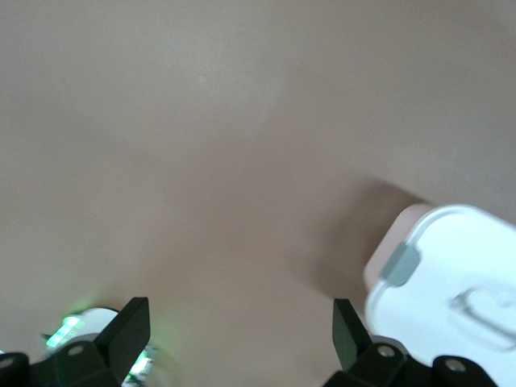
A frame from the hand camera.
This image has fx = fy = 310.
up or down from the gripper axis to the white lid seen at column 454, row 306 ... down
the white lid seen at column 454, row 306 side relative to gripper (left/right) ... right
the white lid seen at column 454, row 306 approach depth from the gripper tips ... 283 millimetres
